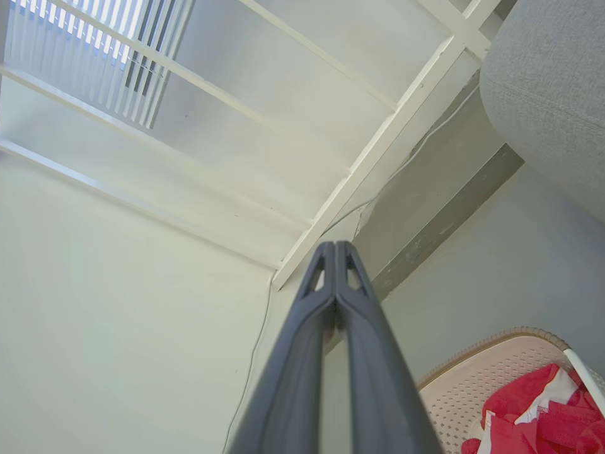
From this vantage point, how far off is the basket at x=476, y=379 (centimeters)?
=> 37.3 cm from the camera.
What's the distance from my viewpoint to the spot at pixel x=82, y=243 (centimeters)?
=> Roughly 79.7 cm from the viewpoint.
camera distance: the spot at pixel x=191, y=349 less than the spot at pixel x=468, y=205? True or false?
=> false
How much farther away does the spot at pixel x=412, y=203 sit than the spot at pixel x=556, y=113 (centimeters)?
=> Around 53.1 cm, I think.
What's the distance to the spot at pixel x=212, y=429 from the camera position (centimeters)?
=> About 84.5 cm.
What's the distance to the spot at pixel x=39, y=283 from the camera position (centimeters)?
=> The depth is 74.7 cm.
